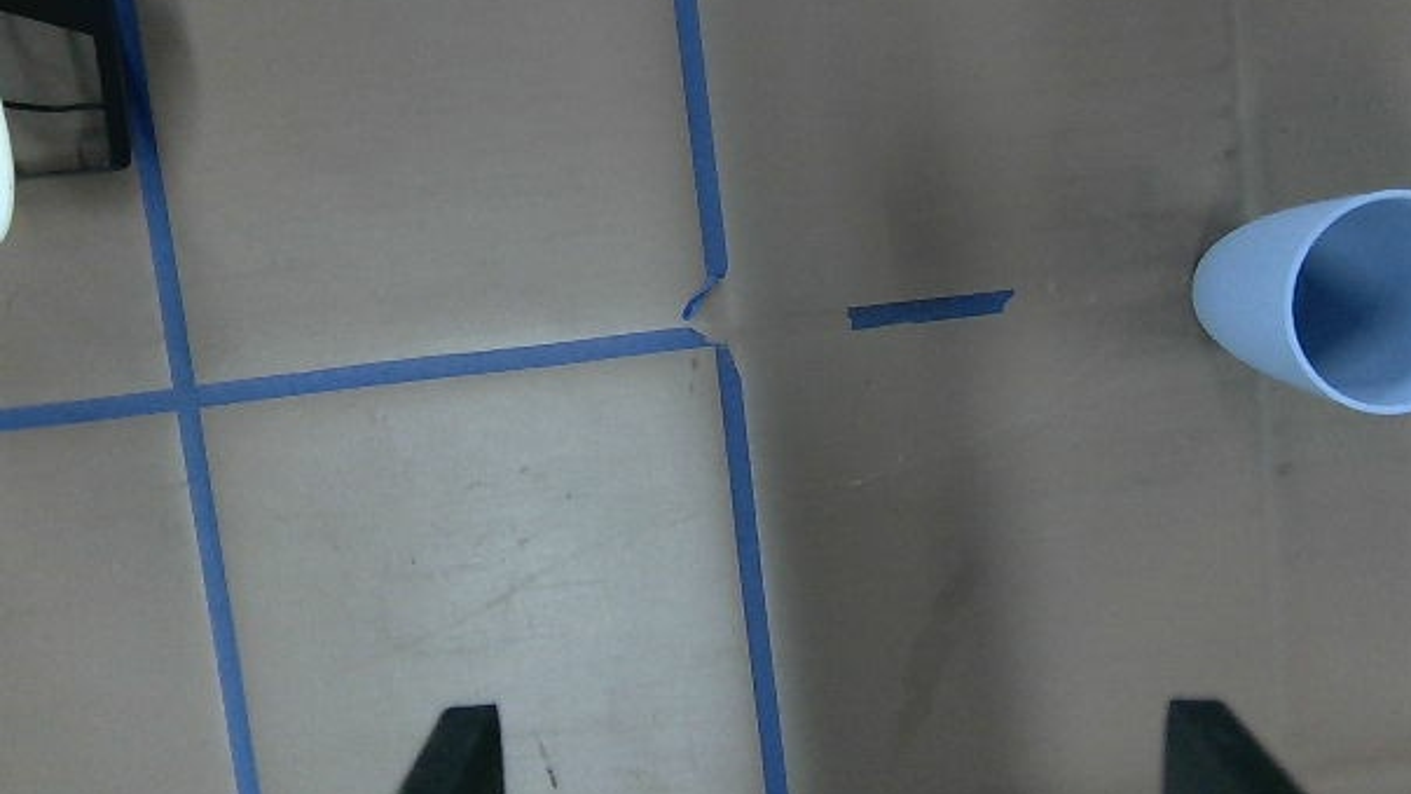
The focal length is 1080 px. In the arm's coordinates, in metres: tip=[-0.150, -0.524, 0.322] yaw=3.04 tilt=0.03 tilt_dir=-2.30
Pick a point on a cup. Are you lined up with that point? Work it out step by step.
Cup: at (1360, 298)
Spot straight below the gripper: (771, 393)
Gap right in the image: about 0.245 m
Gap up in the image: about 0.041 m
Image right, in the arm's axes = (cos(yaw), sin(yaw)) = (cos(3.04), sin(3.04)) = (-0.995, 0.101)
Image up, in the arm's axes = (-sin(yaw), cos(yaw)) = (-0.101, -0.995)
Move = gap right * image right + gap up * image up = 0.245 * (-0.995, 0.101) + 0.041 * (-0.101, -0.995) = (-0.248, -0.016) m
Goal = tip + move = (-0.150, -0.524) + (-0.248, -0.016) = (-0.398, -0.540) m
Length of the move = sqrt((-0.248)^2 + (-0.016)^2) = 0.249 m
Lined up (within 0.02 m)? 0.249 >= 0.02, so no
